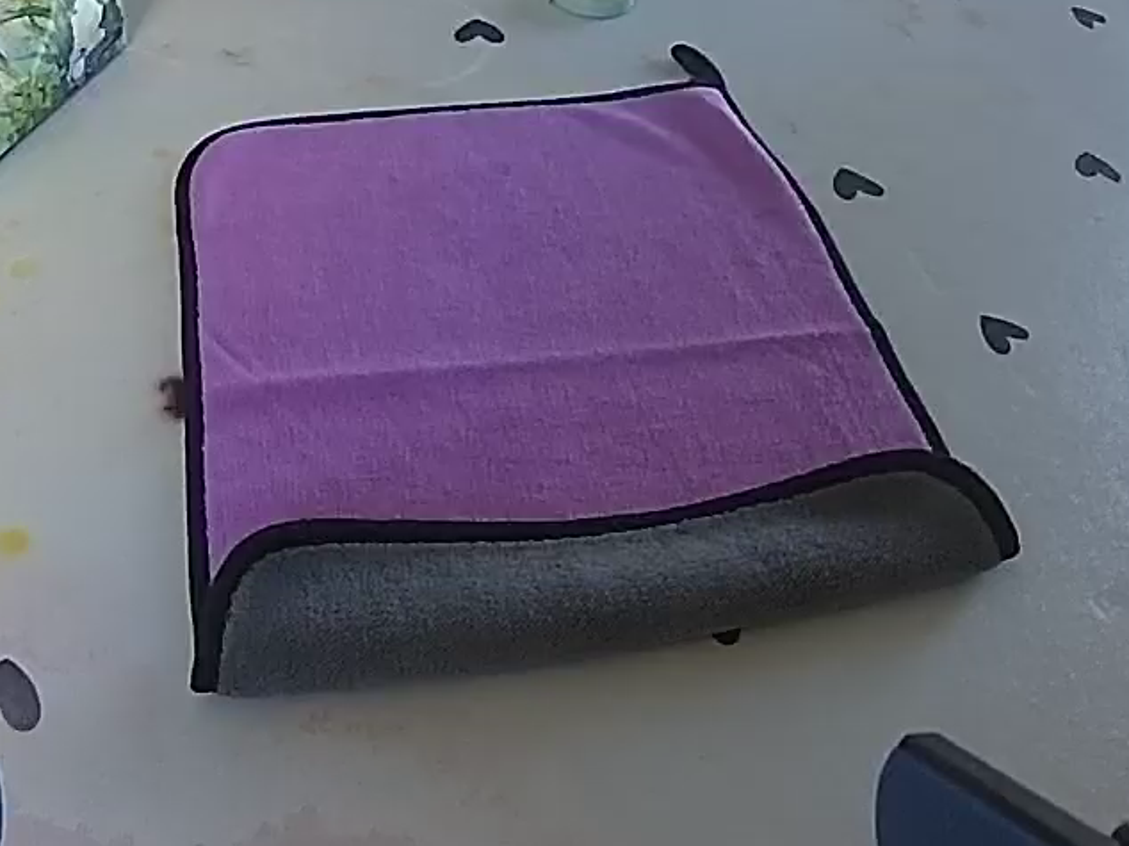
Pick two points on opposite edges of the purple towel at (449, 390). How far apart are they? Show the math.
Real size ≈ 29.2 cm
Opposite edges: (188, 414), (888, 350)
Size in pixels = √((888 - 188)² + (414 - 350)²) = 703 px
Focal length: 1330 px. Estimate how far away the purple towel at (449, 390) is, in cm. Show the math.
Depth = focal length · real size / size in pixels = 1330 · 29.2 / 703 = 55.2 cm
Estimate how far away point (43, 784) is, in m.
0.40
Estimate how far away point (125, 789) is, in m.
0.40
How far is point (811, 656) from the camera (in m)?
0.44
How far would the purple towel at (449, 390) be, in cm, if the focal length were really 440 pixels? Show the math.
Depth = focal length · real size / size in pixels = 440 · 29.2 / 703 = 18.3 cm
